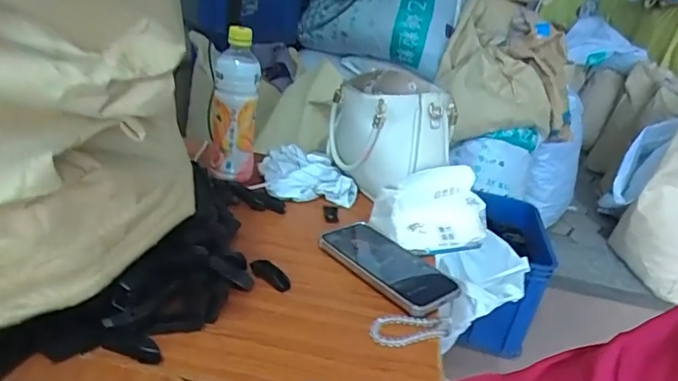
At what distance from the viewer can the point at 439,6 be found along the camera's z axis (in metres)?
1.602

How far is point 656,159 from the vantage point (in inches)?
77.87

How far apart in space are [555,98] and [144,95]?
5.179ft

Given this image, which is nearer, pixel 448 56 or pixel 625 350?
pixel 625 350

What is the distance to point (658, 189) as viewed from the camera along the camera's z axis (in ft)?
5.484

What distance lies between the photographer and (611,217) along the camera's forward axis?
2309mm

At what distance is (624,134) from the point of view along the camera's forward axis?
2513 mm

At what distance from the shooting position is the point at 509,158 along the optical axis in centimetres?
158.8

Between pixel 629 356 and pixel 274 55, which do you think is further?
pixel 274 55

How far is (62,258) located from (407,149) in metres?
0.472

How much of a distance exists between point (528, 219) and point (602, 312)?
527 millimetres

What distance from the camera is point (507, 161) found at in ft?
5.213

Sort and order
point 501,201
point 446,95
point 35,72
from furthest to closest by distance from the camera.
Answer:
point 501,201 → point 446,95 → point 35,72

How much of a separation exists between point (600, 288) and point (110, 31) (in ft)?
6.106

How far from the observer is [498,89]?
5.407 feet

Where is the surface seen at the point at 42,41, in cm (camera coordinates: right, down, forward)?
(-18.4, -9.2, 31.7)

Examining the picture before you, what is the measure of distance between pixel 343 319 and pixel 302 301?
0.047 meters

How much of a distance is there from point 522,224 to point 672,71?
1.515 meters

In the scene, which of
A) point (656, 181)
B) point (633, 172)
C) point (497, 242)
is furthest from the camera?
point (633, 172)

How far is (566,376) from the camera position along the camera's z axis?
0.244 meters

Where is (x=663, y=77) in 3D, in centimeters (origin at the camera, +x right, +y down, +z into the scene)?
(154.0, -53.7, 242.1)

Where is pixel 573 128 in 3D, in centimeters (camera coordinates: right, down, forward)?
(80.3, -21.2, 174.8)

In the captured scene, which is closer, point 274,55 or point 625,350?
point 625,350
